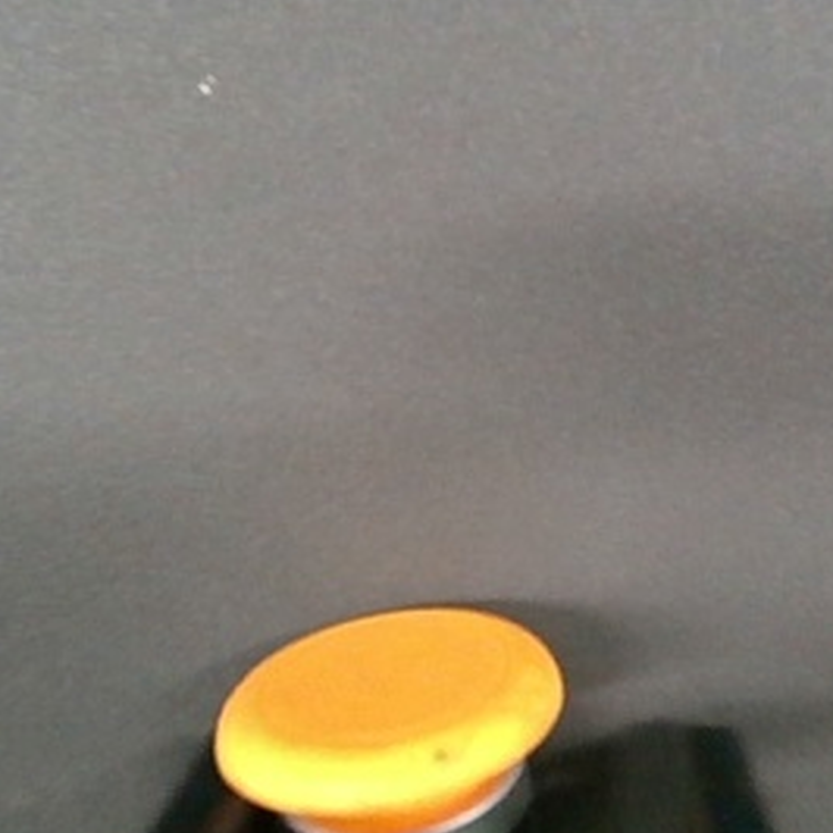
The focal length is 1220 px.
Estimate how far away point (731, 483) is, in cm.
15.7
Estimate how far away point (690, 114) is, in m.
0.15
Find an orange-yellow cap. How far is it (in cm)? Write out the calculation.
Pixel: (380, 724)
Endpoints: (234, 786), (553, 659)
Apparent size = sqrt((553 - 234)**2 + (786 - 659)**2) = 343 px
Actual size ~ 3.9 cm
Depth = focal length * actual size / apparent size = 1220 * 3.9 / 343 = 13.9 cm
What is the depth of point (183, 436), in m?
0.15
